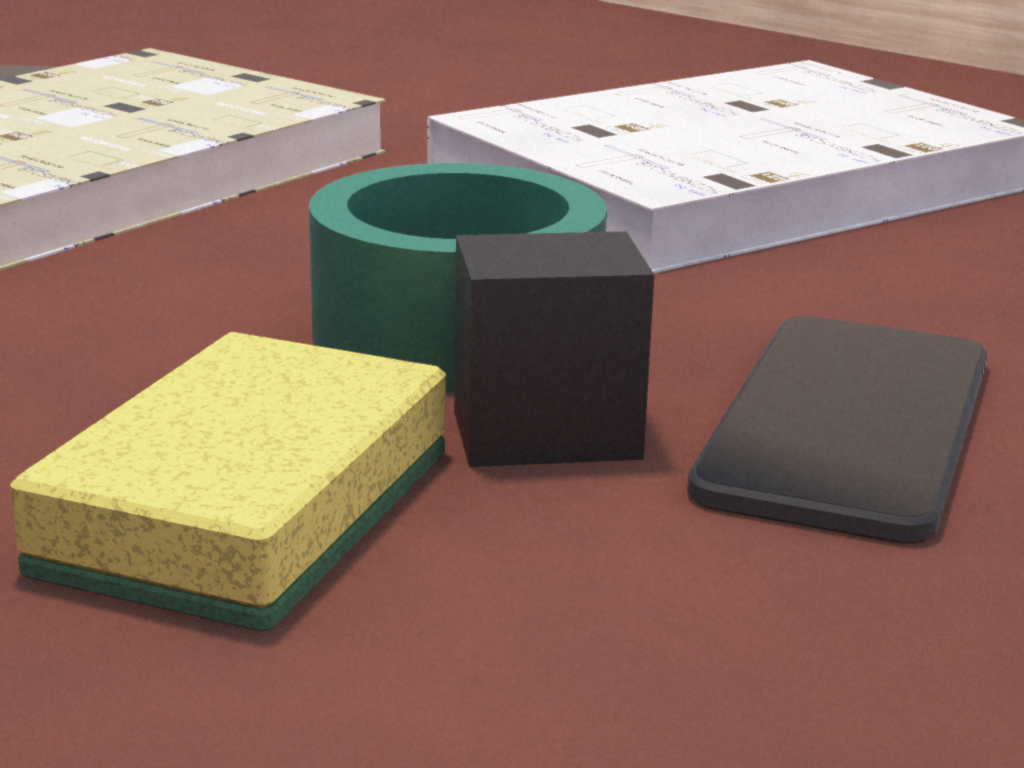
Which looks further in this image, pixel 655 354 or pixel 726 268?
pixel 726 268

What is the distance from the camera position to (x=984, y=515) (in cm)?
48.8

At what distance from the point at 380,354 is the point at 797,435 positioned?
0.456ft

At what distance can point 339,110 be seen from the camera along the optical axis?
79.1 cm

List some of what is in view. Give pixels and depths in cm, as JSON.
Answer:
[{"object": "phone", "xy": [845, 430], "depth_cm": 52.0}, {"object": "book", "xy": [748, 155], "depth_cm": 73.2}]

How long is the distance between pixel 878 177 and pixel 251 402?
350 mm

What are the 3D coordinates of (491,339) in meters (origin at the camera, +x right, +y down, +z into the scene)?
(-0.006, -0.013, 0.494)

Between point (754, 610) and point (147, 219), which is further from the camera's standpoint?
point (147, 219)

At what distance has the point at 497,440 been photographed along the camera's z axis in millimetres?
507

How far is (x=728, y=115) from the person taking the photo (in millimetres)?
795

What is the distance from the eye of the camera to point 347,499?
0.453 m

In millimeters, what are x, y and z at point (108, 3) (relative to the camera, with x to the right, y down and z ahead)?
(-268, -252, 1142)

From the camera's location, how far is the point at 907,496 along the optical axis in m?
0.480

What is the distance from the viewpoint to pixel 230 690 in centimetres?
39.9

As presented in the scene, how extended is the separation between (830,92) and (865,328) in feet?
0.897

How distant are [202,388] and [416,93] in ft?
1.549

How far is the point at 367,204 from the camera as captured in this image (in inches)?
23.96

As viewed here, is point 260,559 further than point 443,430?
No
